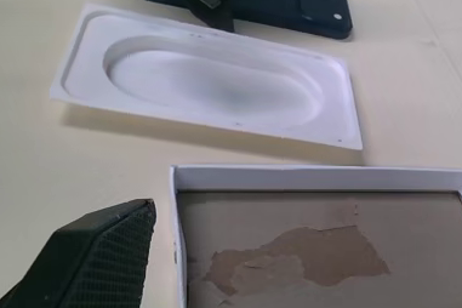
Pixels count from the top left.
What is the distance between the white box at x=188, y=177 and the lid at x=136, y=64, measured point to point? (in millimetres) 91 millimetres
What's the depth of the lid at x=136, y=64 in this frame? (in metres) 0.282 metres
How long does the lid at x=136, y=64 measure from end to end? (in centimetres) 17.0 centimetres
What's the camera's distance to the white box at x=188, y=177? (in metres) 0.234 metres
